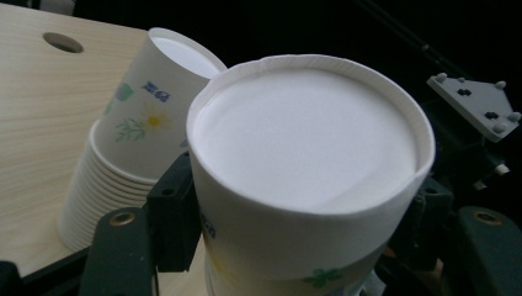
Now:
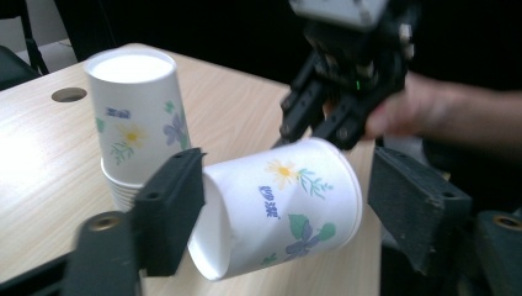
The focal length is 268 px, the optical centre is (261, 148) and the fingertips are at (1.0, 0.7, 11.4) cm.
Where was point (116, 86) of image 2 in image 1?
[175, 68]
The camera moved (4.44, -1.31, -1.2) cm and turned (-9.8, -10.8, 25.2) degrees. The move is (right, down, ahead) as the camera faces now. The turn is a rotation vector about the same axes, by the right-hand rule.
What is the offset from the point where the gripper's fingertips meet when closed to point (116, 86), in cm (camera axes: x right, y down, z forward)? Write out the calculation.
Same point in image 1: (175, 68)
Lens distortion: small
Corrected for the turn = (175, 68) rotated by (9.8, 10.8, -25.2) degrees = (188, 57)
Disparity in x = 188 - 116 = 72 px
Pixels from centre = 188 - 261 = -73 px
Depth = (focal length * move right - pixels from centre * move ahead) / disparity = (268 * 4.44 - (-73) * (-1.2)) / 72 = (1189.92 - 87.6) / 72 = 1102.32 / 72 = 15.3 cm
Right of the camera = (x - centre x) * depth / focal length = (116 - 261) * 15.3 / 268 = -8.3 cm
Down from the camera = (y - centre y) * depth / focal length = (86 - 148) * 15.3 / 268 = -3.5 cm
Offset = (right, down, depth) - fingertips = (-8.3, -3.5, 15.3) - (1.0, 0.7, 11.4) = (-9.3, -4.2, 3.9) cm
Between the fingers? no
